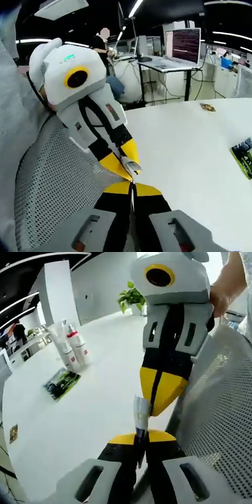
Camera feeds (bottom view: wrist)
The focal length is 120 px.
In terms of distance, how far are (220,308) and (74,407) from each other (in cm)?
34.5

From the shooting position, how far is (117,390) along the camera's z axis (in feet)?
0.937

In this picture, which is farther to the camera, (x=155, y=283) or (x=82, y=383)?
(x=82, y=383)

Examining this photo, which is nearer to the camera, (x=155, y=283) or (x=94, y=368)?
(x=155, y=283)

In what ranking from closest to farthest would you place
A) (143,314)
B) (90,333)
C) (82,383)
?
(82,383), (90,333), (143,314)

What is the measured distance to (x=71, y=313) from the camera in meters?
2.402

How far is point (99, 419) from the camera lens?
0.229m

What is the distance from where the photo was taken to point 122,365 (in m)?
0.367

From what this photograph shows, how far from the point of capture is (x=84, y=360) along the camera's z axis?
387 millimetres

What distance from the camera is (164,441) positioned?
2.97 inches

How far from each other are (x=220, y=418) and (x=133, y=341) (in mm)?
464

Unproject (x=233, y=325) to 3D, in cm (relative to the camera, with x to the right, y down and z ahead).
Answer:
(152.9, -78.7, 102.5)

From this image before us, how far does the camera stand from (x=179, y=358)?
0.324 ft

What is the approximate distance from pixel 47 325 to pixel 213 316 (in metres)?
3.418

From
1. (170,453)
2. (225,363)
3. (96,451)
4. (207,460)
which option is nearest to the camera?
(170,453)

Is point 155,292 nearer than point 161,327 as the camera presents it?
Yes

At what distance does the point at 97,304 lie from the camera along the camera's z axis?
2702 mm

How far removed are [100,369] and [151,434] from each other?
1.021 feet

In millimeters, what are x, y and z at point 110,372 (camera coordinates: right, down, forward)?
(-46, -17, 350)

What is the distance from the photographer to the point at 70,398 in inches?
11.58

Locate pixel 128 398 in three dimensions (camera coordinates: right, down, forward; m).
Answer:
(0.004, 0.046, 0.259)

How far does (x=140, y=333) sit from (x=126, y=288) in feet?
7.871

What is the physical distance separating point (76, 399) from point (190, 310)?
30.5cm
